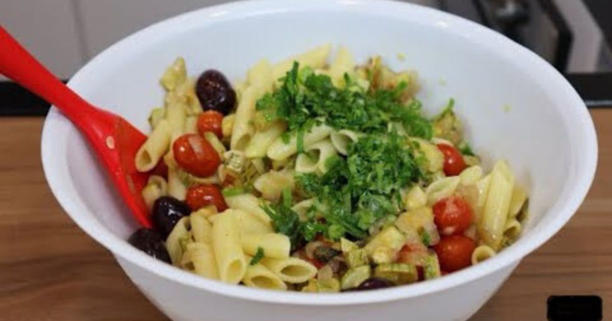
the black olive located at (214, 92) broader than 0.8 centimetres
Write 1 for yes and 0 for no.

1

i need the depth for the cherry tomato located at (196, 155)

Roughly 69.5 centimetres from the viewpoint.

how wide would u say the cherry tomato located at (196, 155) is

It's about 2.6 centimetres across.

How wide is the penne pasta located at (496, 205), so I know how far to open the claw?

1.2 centimetres, roughly.

